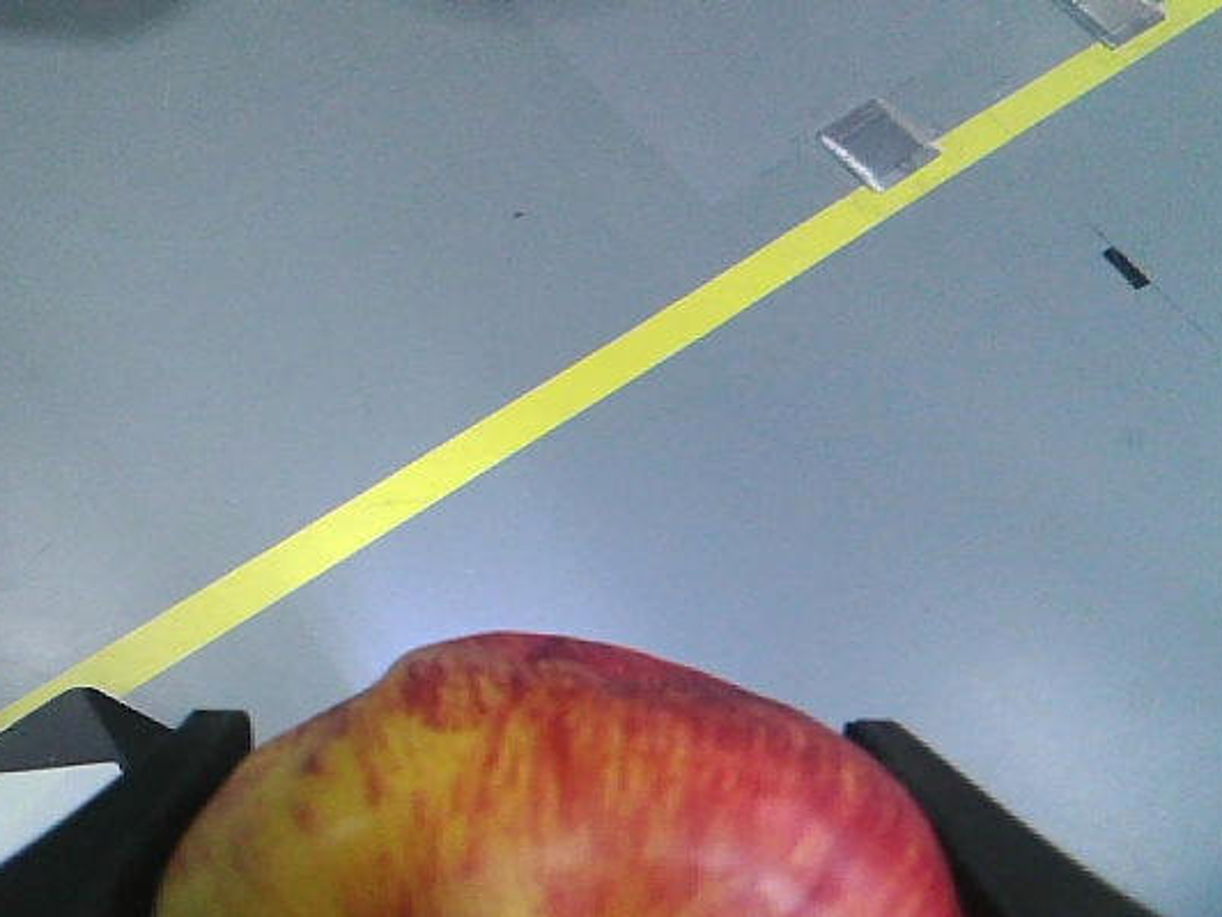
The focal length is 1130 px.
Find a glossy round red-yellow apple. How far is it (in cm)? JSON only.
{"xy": [568, 872], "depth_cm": 7.9}
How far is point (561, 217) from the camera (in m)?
1.382
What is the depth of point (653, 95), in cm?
147.3
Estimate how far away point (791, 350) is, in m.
1.316
